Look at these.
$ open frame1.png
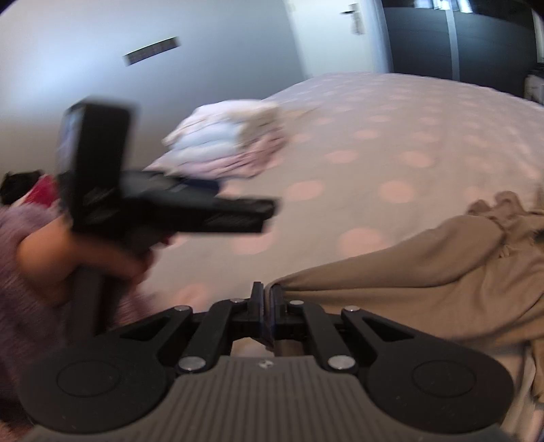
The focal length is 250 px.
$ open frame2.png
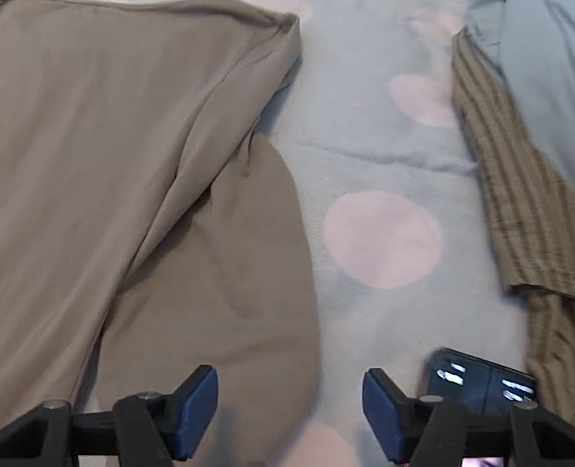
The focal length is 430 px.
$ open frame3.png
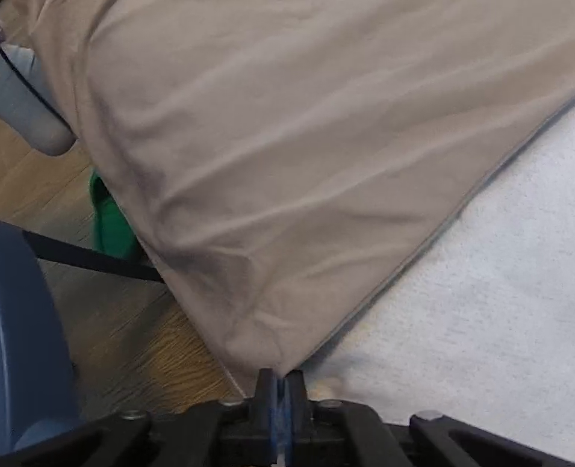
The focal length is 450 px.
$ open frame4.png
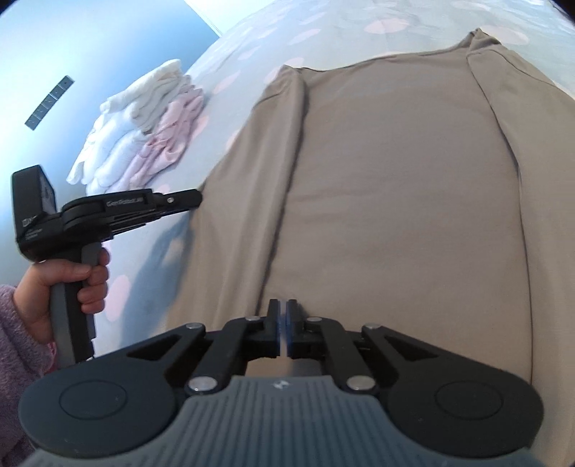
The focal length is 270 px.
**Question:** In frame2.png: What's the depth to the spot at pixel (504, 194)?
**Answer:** Approx. 26.0 centimeters.

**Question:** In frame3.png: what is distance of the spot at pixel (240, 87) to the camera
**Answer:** Approx. 21.6 centimeters.

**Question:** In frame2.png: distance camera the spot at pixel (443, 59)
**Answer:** Approx. 36.9 centimeters.

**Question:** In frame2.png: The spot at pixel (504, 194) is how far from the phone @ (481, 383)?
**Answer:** Approx. 12.6 centimeters.

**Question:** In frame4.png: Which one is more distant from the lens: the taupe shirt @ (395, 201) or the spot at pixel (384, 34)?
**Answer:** The spot at pixel (384, 34).

